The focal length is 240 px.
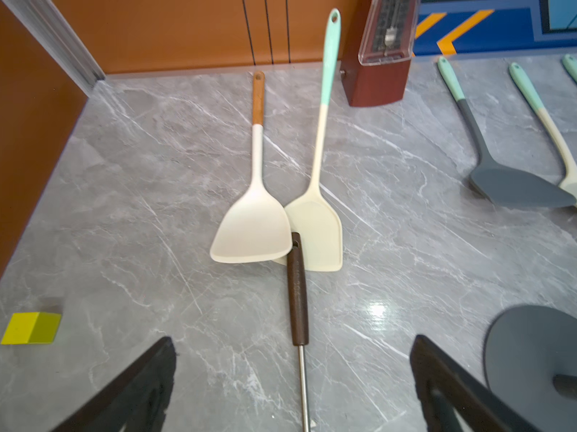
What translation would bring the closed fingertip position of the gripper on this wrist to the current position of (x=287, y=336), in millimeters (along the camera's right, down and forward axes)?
(-3, 75, 172)

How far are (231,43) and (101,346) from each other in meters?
0.49

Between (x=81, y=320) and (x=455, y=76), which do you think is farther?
(x=455, y=76)

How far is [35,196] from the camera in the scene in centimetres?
40.4

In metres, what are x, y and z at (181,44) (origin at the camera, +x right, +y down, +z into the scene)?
(-0.204, -0.308, 0.464)

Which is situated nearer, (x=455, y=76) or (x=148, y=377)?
(x=148, y=377)

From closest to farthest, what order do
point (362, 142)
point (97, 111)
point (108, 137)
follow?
point (362, 142), point (108, 137), point (97, 111)

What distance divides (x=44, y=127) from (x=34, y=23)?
0.514 ft

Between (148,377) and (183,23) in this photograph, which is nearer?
(148,377)

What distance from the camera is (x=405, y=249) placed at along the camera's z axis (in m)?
0.30

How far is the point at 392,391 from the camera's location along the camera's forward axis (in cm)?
24.0

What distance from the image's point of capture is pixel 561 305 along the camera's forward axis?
26.0 centimetres

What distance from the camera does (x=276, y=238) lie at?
0.910ft

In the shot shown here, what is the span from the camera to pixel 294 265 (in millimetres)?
278

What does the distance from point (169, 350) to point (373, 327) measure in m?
0.23

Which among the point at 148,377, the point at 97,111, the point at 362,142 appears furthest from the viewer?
the point at 97,111

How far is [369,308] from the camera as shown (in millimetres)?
273

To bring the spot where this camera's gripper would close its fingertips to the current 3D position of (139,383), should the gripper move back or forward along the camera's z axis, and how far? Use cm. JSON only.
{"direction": "back", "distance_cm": 2.1}

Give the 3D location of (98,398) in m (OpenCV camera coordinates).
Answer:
(-0.051, 0.046, 0.067)

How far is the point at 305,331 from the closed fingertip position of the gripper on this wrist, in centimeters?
16.9

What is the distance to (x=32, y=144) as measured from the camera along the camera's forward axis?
1.336 feet

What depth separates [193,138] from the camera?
0.40 metres

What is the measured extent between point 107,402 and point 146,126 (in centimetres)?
44.4

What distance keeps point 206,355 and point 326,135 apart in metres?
0.32

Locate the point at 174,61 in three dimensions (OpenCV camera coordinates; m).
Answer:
(-0.229, -0.294, 0.491)

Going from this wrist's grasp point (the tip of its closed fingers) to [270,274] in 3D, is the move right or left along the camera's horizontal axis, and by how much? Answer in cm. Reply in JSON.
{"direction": "left", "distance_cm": 2.4}

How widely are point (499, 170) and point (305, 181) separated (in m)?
0.27
